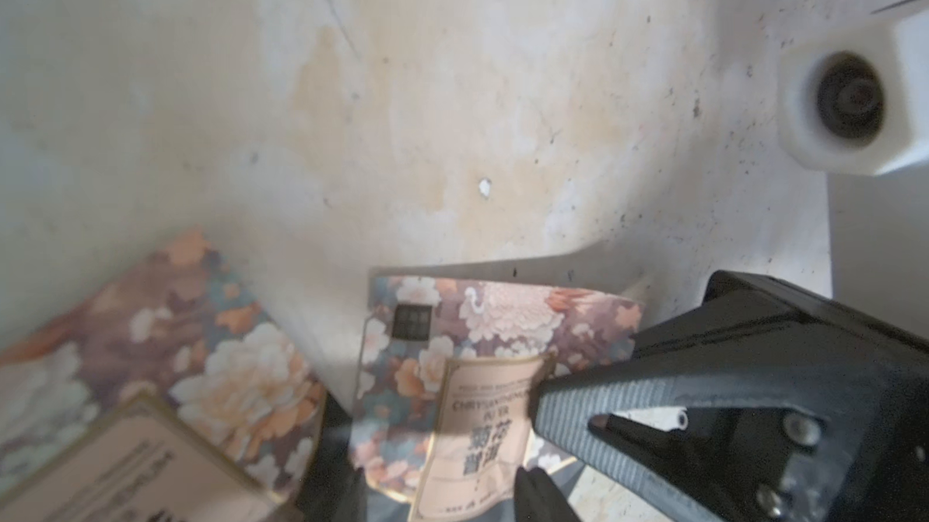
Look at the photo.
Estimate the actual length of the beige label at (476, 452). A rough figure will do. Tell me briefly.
Best guess, 50 mm.

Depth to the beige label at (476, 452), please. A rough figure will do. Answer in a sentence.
It's roughly 110 mm from the lens.

